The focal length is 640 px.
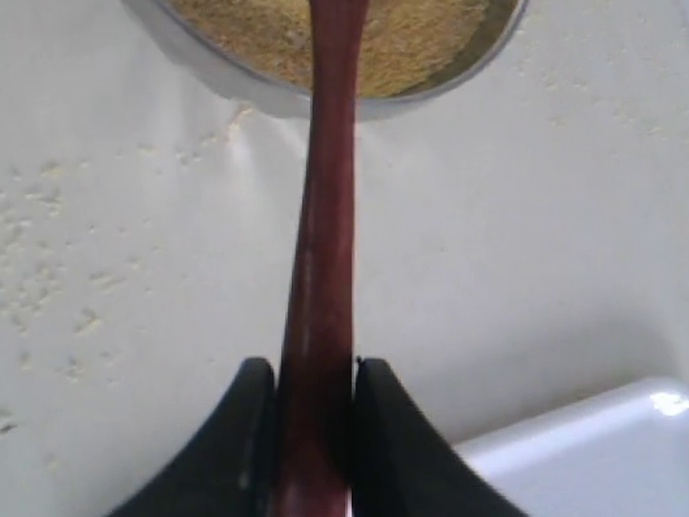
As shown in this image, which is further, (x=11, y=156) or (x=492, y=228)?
(x=492, y=228)

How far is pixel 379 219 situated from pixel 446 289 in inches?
1.54

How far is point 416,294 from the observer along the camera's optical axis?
24.9cm

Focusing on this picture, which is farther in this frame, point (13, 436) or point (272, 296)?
point (272, 296)

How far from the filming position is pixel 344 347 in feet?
0.35

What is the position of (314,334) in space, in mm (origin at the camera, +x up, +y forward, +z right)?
(-12, 106, -5)

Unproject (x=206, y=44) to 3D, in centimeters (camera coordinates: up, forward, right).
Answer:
(5.2, 15.3, -3.3)

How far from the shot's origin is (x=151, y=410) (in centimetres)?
20.4

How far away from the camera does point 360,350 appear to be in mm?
237

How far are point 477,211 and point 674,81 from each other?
140 millimetres

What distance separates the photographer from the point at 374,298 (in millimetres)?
241

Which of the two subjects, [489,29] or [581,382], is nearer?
[489,29]

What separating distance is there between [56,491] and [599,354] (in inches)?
8.56

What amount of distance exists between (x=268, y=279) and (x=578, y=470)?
0.499 ft

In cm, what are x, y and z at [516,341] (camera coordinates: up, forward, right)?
(-3.4, 26.7, 7.0)

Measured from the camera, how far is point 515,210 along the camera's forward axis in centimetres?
27.4

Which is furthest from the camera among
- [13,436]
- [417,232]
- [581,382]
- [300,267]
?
[581,382]

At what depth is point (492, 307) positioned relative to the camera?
10.38 inches

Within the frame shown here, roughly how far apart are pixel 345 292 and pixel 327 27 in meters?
0.05

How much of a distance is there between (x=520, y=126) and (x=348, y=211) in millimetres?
191

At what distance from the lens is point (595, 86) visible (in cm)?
30.1

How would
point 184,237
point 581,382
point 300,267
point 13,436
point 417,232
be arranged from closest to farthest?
point 300,267
point 13,436
point 184,237
point 417,232
point 581,382

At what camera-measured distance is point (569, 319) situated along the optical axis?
0.28 meters
